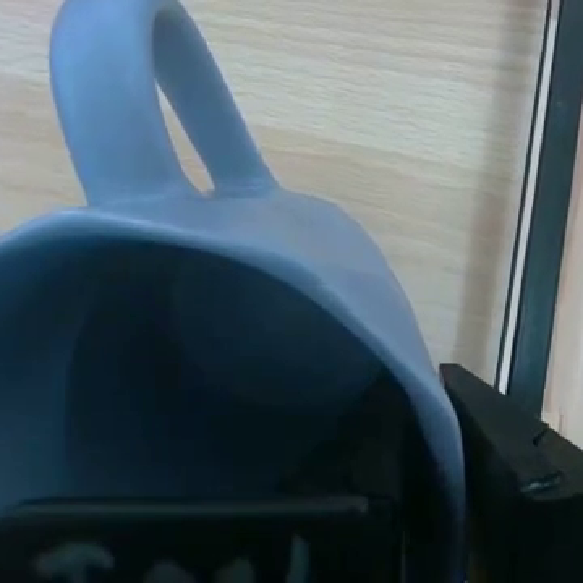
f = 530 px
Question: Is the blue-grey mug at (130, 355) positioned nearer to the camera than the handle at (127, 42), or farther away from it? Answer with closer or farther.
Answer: Farther.

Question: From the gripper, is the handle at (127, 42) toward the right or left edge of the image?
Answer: Left.

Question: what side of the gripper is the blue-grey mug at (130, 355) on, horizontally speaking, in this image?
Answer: Left.

